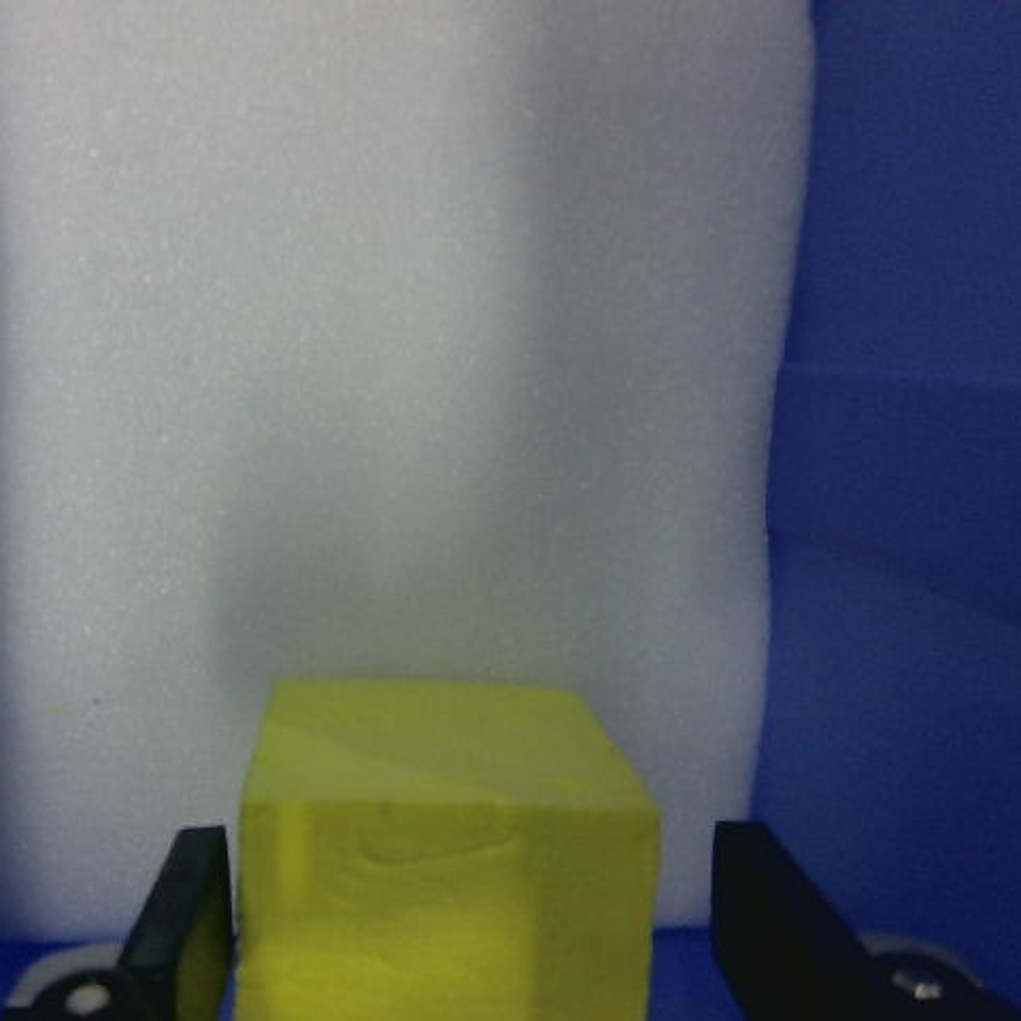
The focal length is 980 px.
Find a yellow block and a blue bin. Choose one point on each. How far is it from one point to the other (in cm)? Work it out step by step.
Yellow block: pixel (449, 856), depth ≈ 14.2 cm
Blue bin: pixel (911, 766), depth ≈ 15.6 cm
Offset in the image plane ≈ 7.5 cm
Depth offset = 15.6 - 14.2 = 1.4 cm
Distance = √(offset in the image plane² + depth offset²) = √(7.5² + 1.4²) = 7.6 cm
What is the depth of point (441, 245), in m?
0.186
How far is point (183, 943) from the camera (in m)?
0.116
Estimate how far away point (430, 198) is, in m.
0.185
